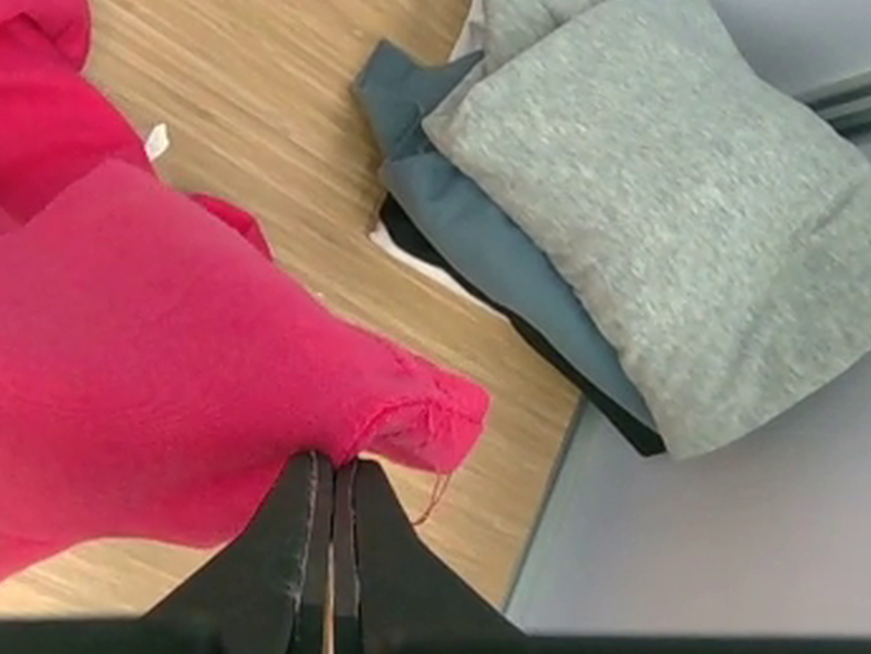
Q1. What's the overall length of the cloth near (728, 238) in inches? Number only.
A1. 8.4

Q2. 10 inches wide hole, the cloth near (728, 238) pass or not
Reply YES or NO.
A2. YES

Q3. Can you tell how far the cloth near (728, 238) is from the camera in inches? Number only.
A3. 18.2

